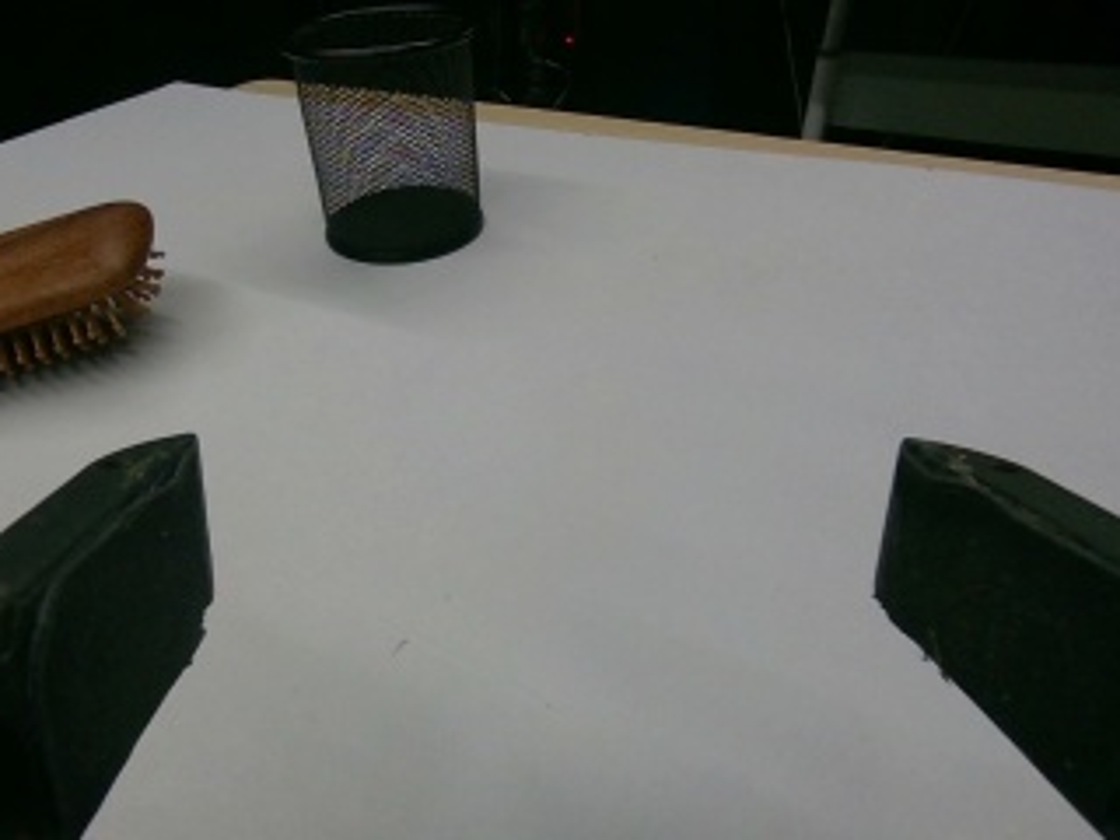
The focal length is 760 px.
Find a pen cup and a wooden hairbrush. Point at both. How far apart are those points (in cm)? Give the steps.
Pen cup: at (379, 61), depth ≈ 31.0 cm
Wooden hairbrush: at (15, 302), depth ≈ 27.8 cm
Gap in the image plane ≈ 16.6 cm
Depth gap = 31.0 - 27.8 = 3.2 cm
Distance = √(gap in the image plane² + depth gap²) = √(16.6² + 3.2²) = 16.9 cm
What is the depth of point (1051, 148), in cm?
142.8
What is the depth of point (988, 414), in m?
0.254
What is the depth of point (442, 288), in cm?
34.8
